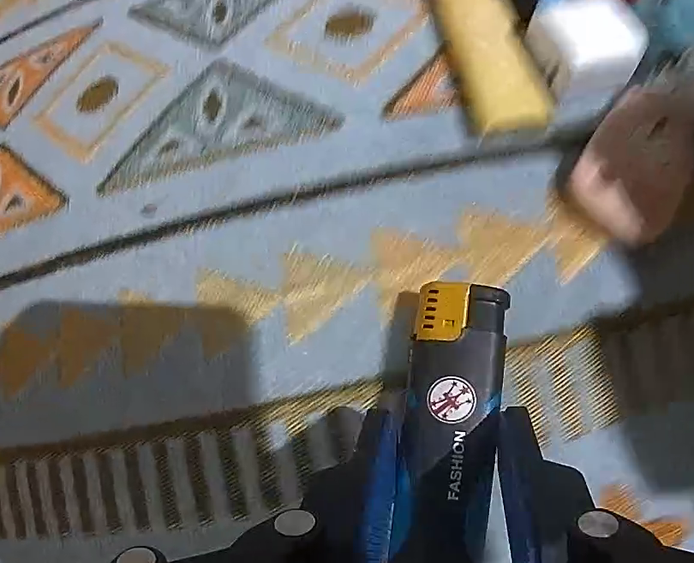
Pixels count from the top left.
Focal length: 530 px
Compute the depth of pixel 242,356 in camera coordinates. Use inches. Roughly is fine. Digits only. Answer: 5
How far are pixel 184,390 and pixel 122,356 from each other, in inches? Roughly is fine. Digits only. Answer: 1
What's the camera's distance to pixel 122,356, in inches? Roughly is fine. Digits only. Answer: 6
